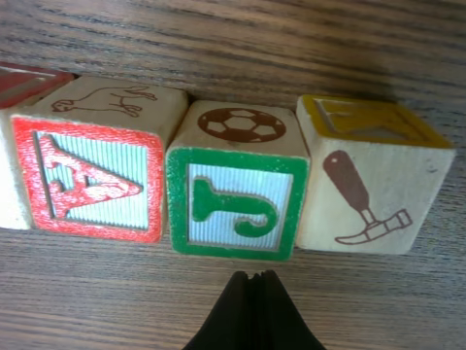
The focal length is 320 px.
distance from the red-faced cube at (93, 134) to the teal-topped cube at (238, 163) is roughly 29 millimetres
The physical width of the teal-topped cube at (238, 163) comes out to 29 millimetres.
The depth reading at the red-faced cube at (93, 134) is 61 millimetres.
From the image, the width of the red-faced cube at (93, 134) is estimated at 29 millimetres.
